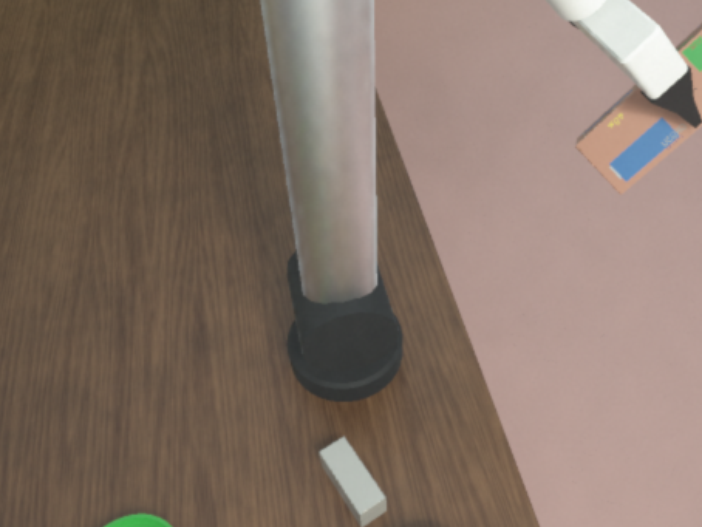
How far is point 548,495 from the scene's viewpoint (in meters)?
1.304

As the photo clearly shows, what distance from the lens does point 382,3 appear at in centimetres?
263.1

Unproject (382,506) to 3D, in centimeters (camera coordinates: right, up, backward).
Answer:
(3.0, -22.0, -59.7)

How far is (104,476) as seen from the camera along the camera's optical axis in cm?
65.5

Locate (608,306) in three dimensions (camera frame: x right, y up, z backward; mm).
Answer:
(644, -109, -1599)

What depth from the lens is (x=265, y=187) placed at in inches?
35.91

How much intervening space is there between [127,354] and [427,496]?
36.1 centimetres

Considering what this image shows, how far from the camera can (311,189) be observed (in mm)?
499

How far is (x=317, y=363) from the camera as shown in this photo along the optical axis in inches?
25.10

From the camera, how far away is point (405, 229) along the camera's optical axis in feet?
2.775

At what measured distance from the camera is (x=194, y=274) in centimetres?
81.7

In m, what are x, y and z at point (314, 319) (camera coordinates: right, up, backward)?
(-0.032, -0.050, -0.601)

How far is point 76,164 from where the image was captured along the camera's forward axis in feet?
3.162
